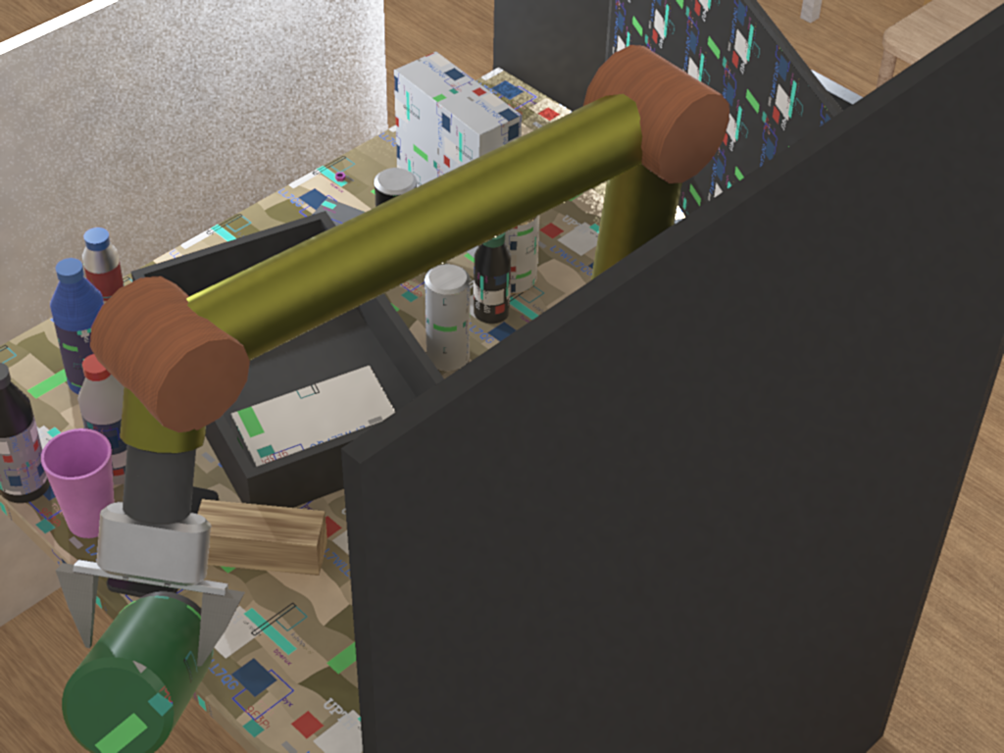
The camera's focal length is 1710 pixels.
Report the point-to-point distance between the can located at (447, 317) and the bottle located at (492, 280). Answer in metres. A rough figure will do. Number only. 0.1
From the camera, how far is the can located at (447, 317) (metres)? A rough figure will do. Number only. 2.0
how far apart the surface at (166, 447) and the block located at (265, 537)
Answer in metres. A rough figure will do. Number only. 0.5
How far does the surface at (275, 417) sit from the surface at (4, 527) (metres)? A rough figure will do. Number only. 0.9
How far does the surface at (669, 123) sit from the surface at (27, 423) (metres)? A rough figure will do. Number only. 0.8
Could you work out the distance between the surface at (146, 586) and the surface at (492, 302) (metres)? A rough figure will do. Number only. 0.6
depth check: the bottle located at (492, 280) beyond the surface at (669, 123)? yep
How far away does the block located at (265, 537) sit from the point where this was shot (metres)? A rough figure will do. Number only. 1.8
